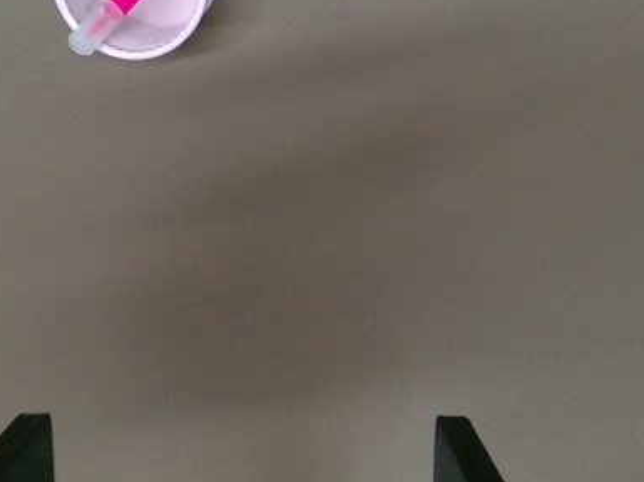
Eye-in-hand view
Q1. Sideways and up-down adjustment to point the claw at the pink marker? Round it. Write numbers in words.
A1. left ten centimetres; up fourteen centimetres

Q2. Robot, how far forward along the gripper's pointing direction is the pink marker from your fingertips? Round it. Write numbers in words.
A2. twenty-two centimetres

